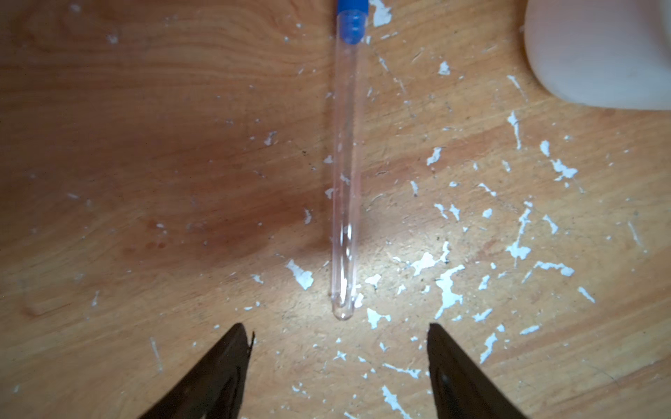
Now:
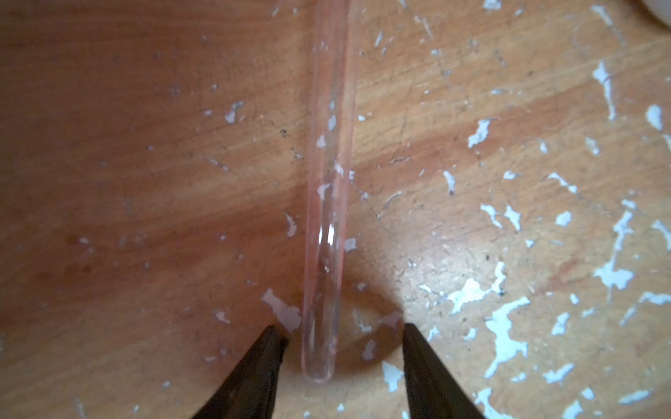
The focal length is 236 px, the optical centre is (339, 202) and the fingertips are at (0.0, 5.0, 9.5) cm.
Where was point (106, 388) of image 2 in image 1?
[173, 330]
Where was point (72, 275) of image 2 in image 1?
[151, 250]
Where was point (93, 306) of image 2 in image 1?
[165, 271]
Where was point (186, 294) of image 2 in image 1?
[233, 263]
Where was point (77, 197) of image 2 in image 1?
[156, 195]
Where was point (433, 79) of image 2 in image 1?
[405, 120]
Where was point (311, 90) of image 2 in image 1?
[323, 124]
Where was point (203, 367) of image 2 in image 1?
[243, 314]
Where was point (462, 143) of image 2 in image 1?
[423, 162]
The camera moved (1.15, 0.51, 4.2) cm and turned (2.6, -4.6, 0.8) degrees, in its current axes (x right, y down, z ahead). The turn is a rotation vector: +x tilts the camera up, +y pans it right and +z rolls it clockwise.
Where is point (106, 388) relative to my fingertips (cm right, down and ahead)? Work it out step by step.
Match in image 1: (173, 330)
Lens distortion: small
With the camera's turn undone = (173, 330) rotated by (-2.6, 4.6, -0.8) degrees = (198, 339)
Shift in x = 198 - 106 = 92 px
Pixels from centre = 198 - 339 = -141 px
Depth = (focal length * move right - pixels from centre * move ahead) / shift = (236 * 1.15 - (-141) * 4.2) / 92 = (271.4 - (-592.2)) / 92 = 863.6 / 92 = 9.4 cm
Right of the camera: about -9.3 cm
Down from the camera: about 7.0 cm
Offset = (right, down, depth) - fingertips = (-9.3, 7.0, 9.4) - (0.0, 5.0, 9.5) = (-9.3, 2.0, -0.1) cm
Between the fingers? no
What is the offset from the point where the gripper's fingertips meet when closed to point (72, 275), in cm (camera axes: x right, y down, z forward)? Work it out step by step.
Match in image 1: (151, 250)
Lens distortion: small
With the camera's turn undone = (151, 250) rotated by (-2.6, 4.6, -0.8) degrees = (179, 261)
Shift in x = 179 - 72 = 107 px
Pixels from centre = 179 - 339 = -160 px
Depth = (focal length * move right - pixels from centre * move ahead) / shift = (236 * 1.15 - (-160) * 4.2) / 107 = (271.4 - (-672)) / 107 = 943.4 / 107 = 8.8 cm
Right of the camera = (x - centre x) * depth / focal length = (72 - 339) * 8.8 / 236 = -10.0 cm
Down from the camera = (y - centre y) * depth / focal length = (275 - 202) * 8.8 / 236 = 2.7 cm
Offset = (right, down, depth) - fingertips = (-10.0, 2.7, 8.8) - (0.0, 5.0, 9.5) = (-10.0, -2.3, -0.7) cm
Between the fingers? no
